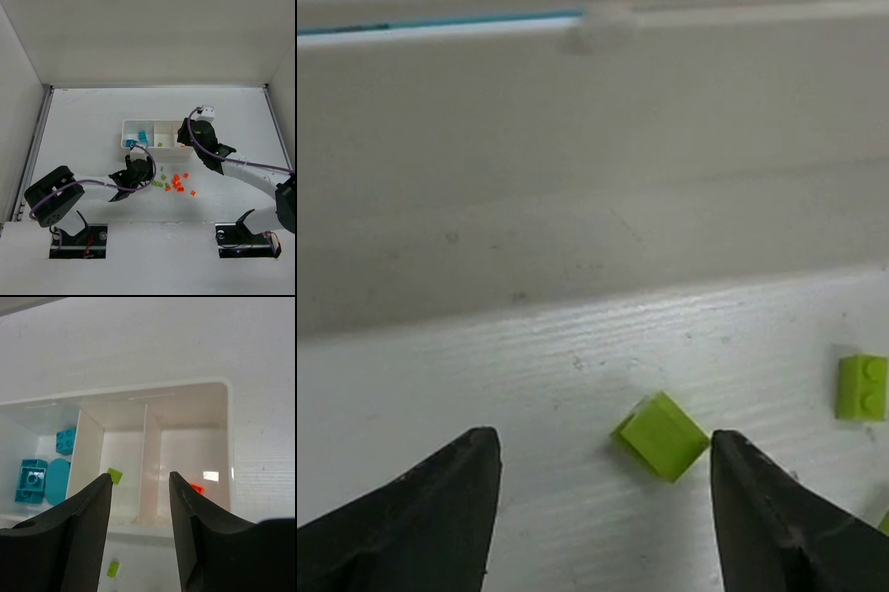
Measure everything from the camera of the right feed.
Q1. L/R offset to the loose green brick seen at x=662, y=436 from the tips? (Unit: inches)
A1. right by 0.4 inches

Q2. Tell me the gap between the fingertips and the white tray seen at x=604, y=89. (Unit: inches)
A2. approx. 2.8 inches

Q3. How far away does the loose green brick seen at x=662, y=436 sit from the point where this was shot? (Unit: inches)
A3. approx. 5.9 inches

